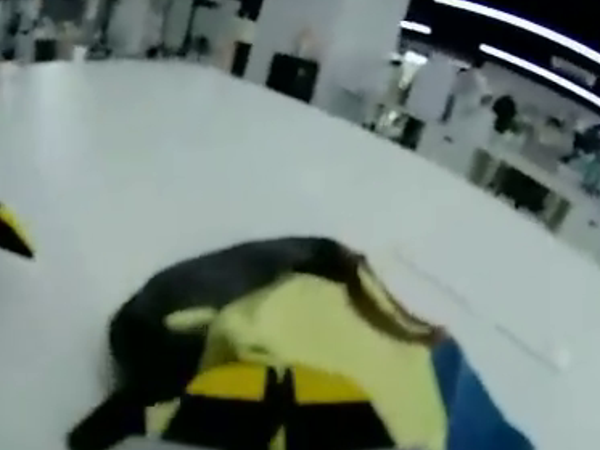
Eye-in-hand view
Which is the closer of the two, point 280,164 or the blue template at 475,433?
blue template at 475,433
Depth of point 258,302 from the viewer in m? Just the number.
0.282
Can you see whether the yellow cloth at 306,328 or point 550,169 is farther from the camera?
point 550,169
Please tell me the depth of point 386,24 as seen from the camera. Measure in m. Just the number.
2.727
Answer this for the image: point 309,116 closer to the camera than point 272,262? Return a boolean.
false
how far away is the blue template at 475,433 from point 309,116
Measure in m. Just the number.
1.027
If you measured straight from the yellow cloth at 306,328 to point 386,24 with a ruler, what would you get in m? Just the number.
3.254
